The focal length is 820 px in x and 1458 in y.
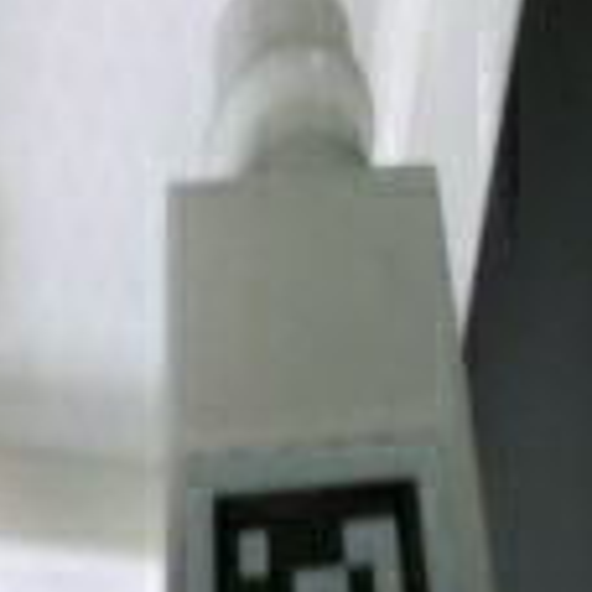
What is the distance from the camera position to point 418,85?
204mm

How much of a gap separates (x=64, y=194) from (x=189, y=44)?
0.042 m

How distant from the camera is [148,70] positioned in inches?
8.69

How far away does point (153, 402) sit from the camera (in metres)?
0.245

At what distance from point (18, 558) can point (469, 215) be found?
0.133 m

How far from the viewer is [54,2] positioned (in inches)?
8.41

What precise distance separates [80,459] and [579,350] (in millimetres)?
156

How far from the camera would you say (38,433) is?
24.2cm

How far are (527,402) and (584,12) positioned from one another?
7.1 cm

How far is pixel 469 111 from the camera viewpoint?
207 mm

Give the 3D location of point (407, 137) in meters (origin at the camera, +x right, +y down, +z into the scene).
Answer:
(0.028, -0.022, 0.208)

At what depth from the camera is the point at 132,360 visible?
0.789 feet

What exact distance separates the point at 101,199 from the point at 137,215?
0.010 metres

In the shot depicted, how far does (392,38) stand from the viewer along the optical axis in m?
0.201

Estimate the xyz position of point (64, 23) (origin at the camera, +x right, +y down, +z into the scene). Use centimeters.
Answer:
(-6.0, -4.0, 21.5)

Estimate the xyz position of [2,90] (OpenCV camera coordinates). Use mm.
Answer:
(-78, -30, 217)

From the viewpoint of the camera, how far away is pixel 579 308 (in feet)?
0.848
